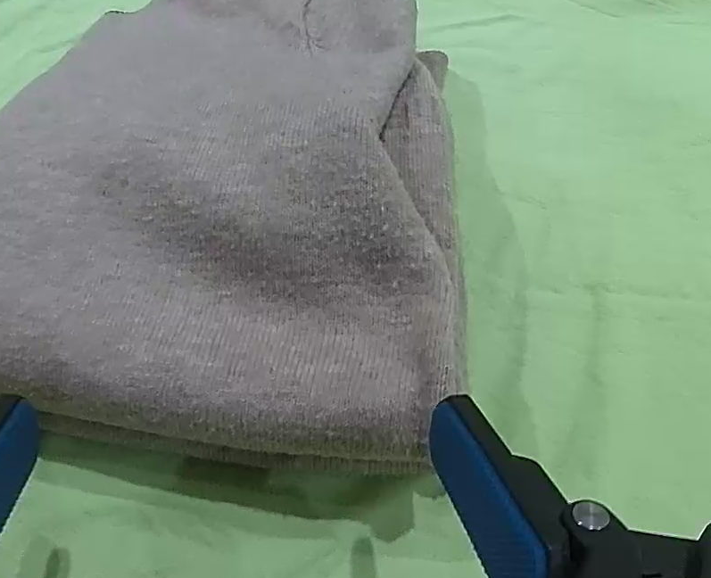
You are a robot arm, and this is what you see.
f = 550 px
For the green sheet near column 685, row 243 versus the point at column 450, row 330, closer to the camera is the point at column 450, row 330.
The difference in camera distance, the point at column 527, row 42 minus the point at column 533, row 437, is 13.0 cm.
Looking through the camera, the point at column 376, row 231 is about 16.3 cm away.
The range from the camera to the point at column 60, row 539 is 15.1 cm.
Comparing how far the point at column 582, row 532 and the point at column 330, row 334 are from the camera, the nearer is the point at column 582, row 532.
